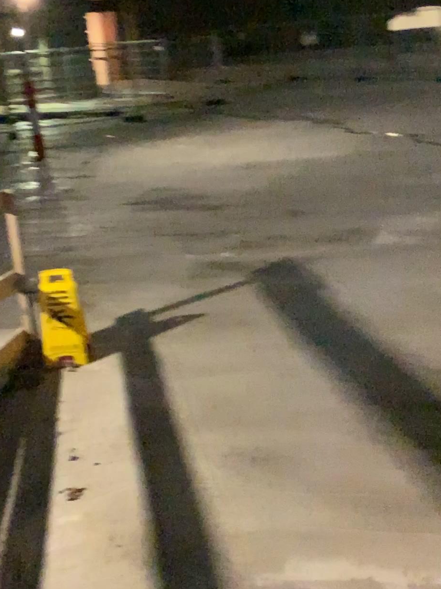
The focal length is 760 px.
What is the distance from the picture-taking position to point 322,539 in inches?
127

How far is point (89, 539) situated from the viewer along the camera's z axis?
3.34 m

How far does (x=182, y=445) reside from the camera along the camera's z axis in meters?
4.01

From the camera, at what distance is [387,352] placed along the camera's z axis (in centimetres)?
482

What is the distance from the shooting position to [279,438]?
13.1ft

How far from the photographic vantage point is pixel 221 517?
11.2ft

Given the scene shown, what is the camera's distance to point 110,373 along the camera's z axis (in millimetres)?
4834

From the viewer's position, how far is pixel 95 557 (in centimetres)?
322
